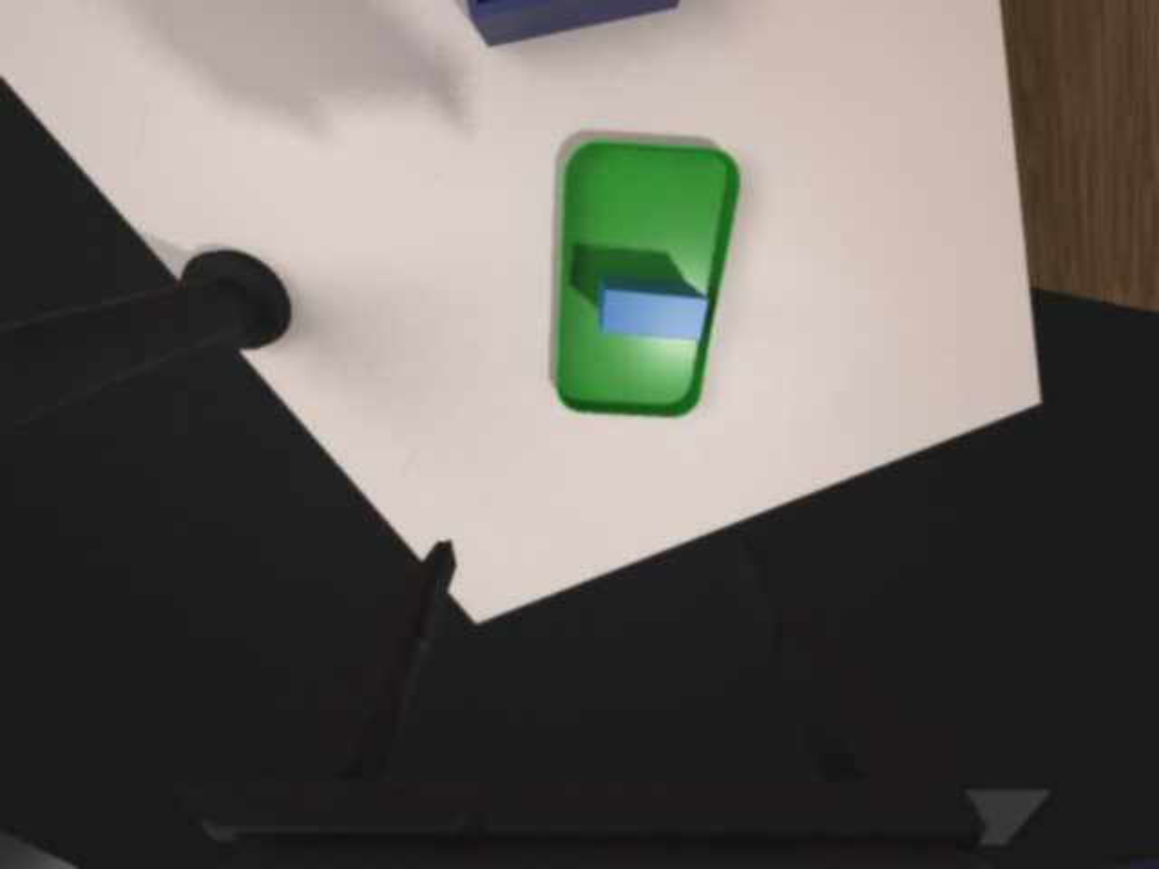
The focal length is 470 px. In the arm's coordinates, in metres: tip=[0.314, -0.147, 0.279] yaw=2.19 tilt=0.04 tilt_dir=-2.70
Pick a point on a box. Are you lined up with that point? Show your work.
Box: at (651, 306)
Where the gripper would land: (587, 297)
Offset right in the image ≈ 0.048 m
Offset up in the image ≈ 0.007 m
Image right, in the arm's axes = (cos(yaw), sin(yaw)) = (cos(2.19), sin(2.19)) = (-0.580, 0.814)
Image up, in the arm's axes = (-sin(yaw), cos(yaw)) = (-0.814, -0.580)
Move = offset right × image right + offset up × image up = 0.048 × (-0.580, 0.814) + 0.007 × (-0.814, -0.580) = (-0.034, 0.035) m
New position = tip + move = (0.314, -0.147) + (-0.034, 0.035) = (0.280, -0.112) m
Length of the move = √((-0.034)² + 0.035²) = 0.049 m
Lined up (within 0.02 m)? 0.049 ≥ 0.02, so no
